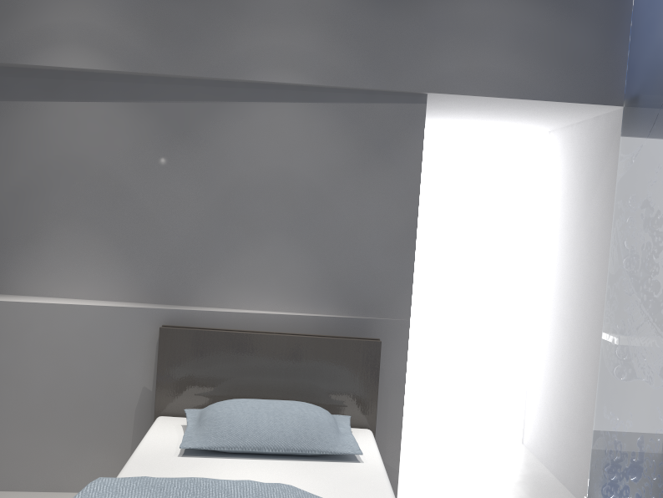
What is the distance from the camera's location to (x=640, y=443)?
10.5 ft

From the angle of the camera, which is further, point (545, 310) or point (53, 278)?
point (545, 310)

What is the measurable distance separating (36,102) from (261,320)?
151 centimetres

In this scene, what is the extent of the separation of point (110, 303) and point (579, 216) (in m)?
2.54

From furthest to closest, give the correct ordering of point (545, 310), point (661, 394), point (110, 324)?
point (545, 310) → point (110, 324) → point (661, 394)

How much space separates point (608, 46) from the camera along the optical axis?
3.64 meters

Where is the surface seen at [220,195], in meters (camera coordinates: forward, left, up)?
(3.59, 0.54, 0.26)

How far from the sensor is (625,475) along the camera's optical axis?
3.33 meters

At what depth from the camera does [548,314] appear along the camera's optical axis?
452 centimetres

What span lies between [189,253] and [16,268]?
85 cm

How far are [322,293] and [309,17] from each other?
1.32 metres

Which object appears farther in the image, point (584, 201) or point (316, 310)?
point (584, 201)

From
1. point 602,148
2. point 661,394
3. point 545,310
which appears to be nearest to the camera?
point 661,394

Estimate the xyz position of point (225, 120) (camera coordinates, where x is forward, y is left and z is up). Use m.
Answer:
(3.57, 0.51, 0.62)

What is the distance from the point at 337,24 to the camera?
3529 millimetres

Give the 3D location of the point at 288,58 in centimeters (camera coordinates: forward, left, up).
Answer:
(352, 20, 90)

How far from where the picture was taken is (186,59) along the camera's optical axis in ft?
11.4

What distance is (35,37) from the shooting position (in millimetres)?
3417

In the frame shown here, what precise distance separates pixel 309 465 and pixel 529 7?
2.36 metres

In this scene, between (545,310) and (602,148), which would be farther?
(545,310)

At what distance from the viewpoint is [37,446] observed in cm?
340

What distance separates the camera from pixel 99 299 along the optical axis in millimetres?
3580

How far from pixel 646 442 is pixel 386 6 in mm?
2263
